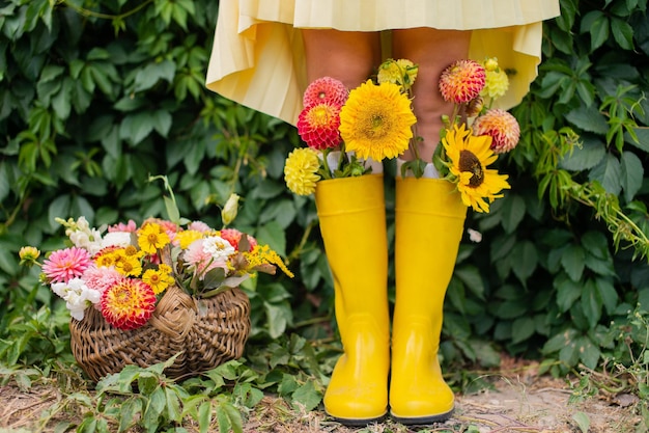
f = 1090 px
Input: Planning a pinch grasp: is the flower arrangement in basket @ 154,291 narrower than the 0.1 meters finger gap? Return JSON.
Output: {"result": false}
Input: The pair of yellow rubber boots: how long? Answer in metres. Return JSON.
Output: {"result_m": 0.3}
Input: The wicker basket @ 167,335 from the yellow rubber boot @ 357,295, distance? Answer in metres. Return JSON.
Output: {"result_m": 0.3}
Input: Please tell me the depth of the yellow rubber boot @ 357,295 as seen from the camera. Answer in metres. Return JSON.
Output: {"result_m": 1.6}
